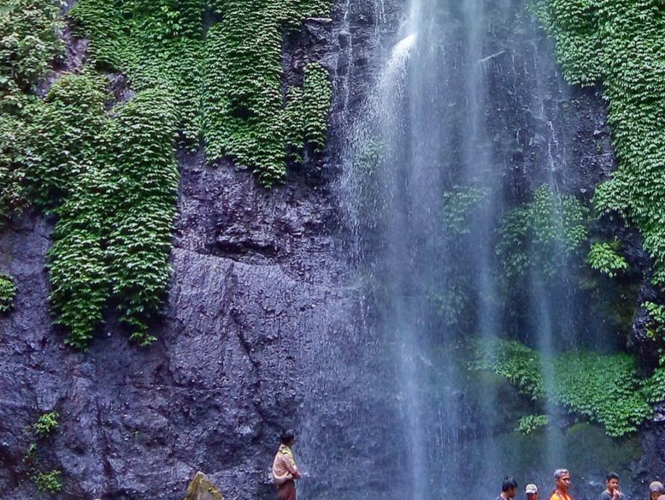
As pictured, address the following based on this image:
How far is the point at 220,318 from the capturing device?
15.0 meters

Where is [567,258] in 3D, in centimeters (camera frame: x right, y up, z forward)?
(386, -15, 1492)

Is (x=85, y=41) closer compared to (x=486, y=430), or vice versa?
(x=486, y=430)

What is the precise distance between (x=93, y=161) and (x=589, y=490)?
30.7 ft

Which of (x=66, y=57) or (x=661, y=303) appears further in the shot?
(x=66, y=57)

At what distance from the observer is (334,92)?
56.5 feet

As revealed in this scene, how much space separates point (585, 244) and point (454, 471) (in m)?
4.15

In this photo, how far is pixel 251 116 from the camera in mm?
16729

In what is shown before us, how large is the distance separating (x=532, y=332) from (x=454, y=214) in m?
2.50

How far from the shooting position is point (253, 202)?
16191 millimetres

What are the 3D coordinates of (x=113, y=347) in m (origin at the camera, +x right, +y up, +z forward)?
(-3.28, -1.45, 14.63)

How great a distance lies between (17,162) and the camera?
50.9ft

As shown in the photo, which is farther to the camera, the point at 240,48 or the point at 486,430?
the point at 240,48

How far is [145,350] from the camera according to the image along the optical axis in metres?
14.6

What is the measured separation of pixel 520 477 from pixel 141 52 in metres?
10.0

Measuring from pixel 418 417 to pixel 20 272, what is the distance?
21.6 feet

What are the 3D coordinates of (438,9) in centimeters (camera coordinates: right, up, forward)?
(207, 471, 1781)

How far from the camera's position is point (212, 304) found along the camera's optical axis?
49.3ft

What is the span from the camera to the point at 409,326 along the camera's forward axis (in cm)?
1534

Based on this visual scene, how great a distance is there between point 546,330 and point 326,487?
4.21 meters

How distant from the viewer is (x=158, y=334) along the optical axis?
14.7 meters
